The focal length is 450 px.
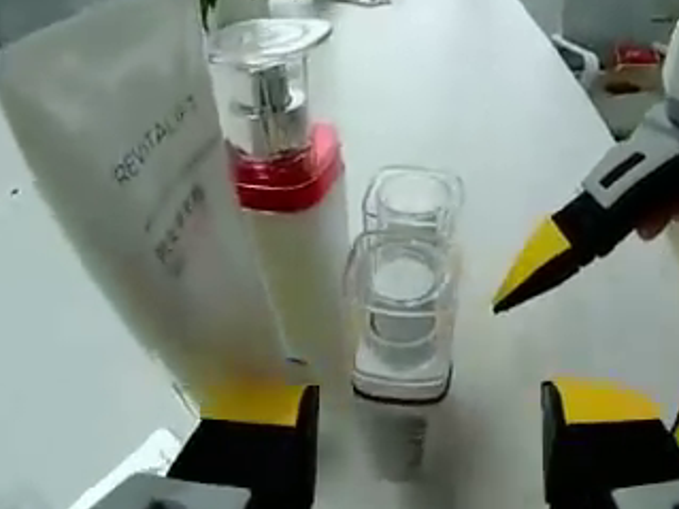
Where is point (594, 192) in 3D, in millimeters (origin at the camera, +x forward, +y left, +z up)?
(184, -118, 26)

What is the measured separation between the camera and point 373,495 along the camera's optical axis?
179 millimetres

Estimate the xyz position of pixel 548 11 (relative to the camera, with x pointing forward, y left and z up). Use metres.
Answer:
(1.876, -1.039, 1.233)

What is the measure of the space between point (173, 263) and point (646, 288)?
0.278m

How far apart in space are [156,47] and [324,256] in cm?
8.9

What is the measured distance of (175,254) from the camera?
0.296 ft

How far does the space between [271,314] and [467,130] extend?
339 millimetres

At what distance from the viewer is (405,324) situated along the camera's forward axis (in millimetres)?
107

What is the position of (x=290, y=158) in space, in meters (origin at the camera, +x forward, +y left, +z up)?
(0.131, 0.015, 0.028)

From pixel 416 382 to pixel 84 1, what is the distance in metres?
3.176

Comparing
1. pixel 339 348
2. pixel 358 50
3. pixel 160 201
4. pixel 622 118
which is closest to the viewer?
pixel 160 201

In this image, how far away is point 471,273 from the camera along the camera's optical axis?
274mm

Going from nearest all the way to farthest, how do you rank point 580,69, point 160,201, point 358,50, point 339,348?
1. point 160,201
2. point 339,348
3. point 358,50
4. point 580,69

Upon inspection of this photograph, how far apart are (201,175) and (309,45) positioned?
0.048 m

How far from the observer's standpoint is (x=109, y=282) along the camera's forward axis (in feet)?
0.254

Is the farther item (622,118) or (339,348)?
(622,118)

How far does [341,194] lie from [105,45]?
0.097 m

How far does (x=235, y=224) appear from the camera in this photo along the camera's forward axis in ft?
0.383

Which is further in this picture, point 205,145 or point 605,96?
point 605,96

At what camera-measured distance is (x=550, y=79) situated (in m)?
0.522

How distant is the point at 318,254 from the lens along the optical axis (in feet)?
0.484

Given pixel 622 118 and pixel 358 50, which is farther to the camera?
pixel 622 118

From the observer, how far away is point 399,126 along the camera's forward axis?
1.407 feet
